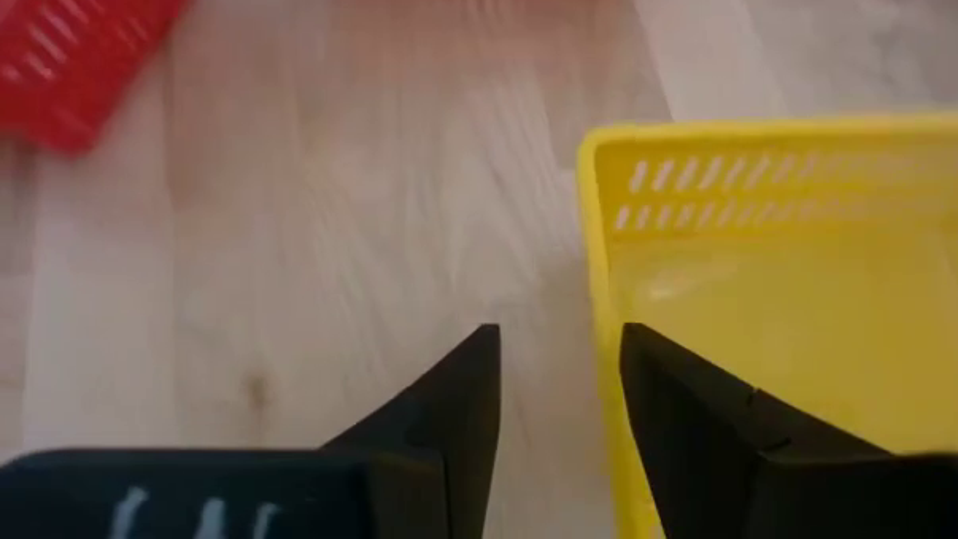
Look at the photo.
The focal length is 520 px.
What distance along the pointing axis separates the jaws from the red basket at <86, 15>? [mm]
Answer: 85
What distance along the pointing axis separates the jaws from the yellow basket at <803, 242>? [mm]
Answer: 70
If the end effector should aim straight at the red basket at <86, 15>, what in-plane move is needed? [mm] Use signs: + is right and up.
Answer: [-147, 71]
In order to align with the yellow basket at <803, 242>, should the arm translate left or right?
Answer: right
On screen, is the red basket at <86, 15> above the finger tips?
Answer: yes
